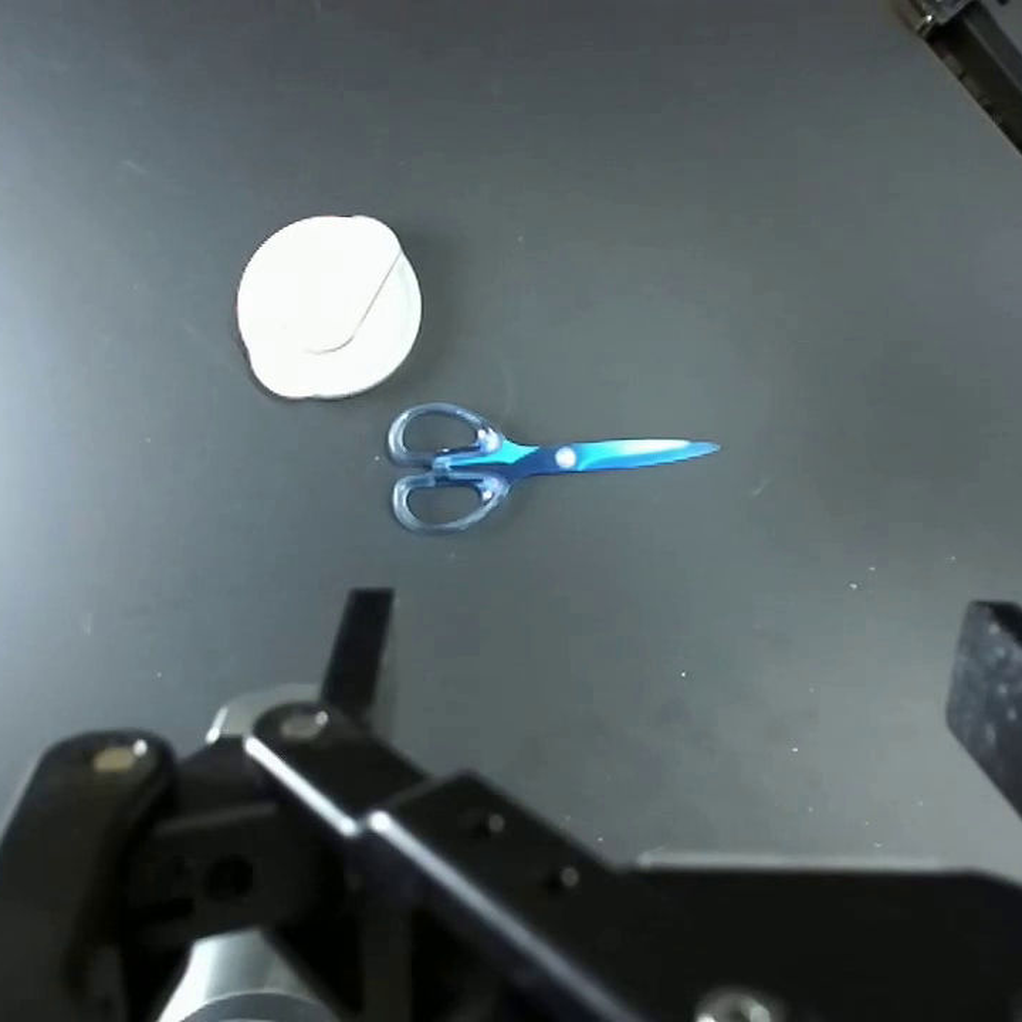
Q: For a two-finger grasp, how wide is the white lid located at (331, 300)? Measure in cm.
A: 8.7 centimeters
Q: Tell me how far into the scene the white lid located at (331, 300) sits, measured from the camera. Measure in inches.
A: 19.5 inches
